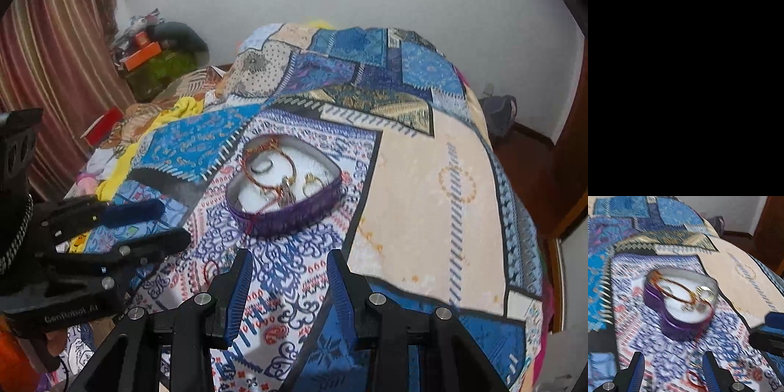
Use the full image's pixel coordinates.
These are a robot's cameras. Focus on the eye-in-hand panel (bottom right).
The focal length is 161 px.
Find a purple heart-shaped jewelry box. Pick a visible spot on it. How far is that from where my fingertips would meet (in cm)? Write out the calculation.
Where the fingertips would meet: pixel (674, 357), depth ≈ 13.1 cm
Purple heart-shaped jewelry box: pixel (681, 314), depth ≈ 18.0 cm
Forward = object depth - fingertip depth = 18.0 - 13.1 = 4.9 cm
Right of the fingertips ≈ 0.9 cm
Down from the fingertips ≈ -3.6 cm
Distance = sqrt(forward^2 + right^2 + down^2) = sqrt(4.9^2 + 0.9^2 + (-3.6)^2) = 6.1 cm
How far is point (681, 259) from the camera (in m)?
0.297
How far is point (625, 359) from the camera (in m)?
0.171
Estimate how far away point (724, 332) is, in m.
0.195
